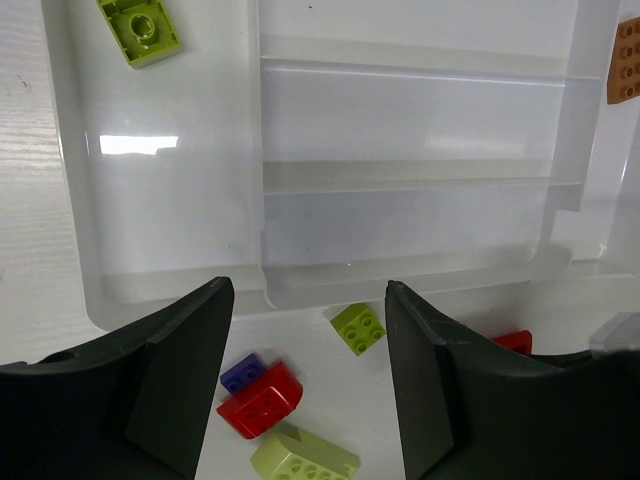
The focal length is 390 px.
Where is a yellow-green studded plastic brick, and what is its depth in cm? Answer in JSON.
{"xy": [296, 455], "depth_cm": 30.6}
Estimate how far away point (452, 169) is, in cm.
31.5
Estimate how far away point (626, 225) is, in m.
0.373
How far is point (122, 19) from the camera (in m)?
0.217
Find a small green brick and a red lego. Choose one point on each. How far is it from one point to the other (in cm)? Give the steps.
Small green brick: at (358, 327), depth: about 31.3 cm
Red lego: at (274, 395), depth: about 29.7 cm
Offset in the image plane: about 8.1 cm
Depth offset = 31.3 - 29.7 = 1.6 cm
Straight-line distance = sqrt(offset in the image plane^2 + depth offset^2) = sqrt(8.1^2 + 1.6^2) = 8.3 cm
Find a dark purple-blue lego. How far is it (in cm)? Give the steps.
Position in the image: (250, 369)
Edges: (225, 387), (260, 361)
Size in the image = sqrt((260 - 225)^2 + (387 - 361)^2) = 44 px
Real size: about 3.3 cm
Distance = focal length * real size / size in the image = 390 * 3.3 / 44 = 29.2 cm
